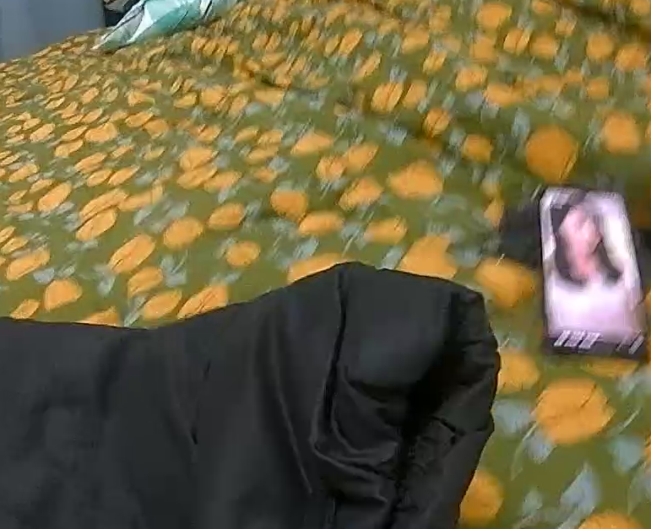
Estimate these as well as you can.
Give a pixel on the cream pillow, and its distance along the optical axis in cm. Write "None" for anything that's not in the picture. None
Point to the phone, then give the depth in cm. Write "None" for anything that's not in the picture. [593, 272], 40.8 cm
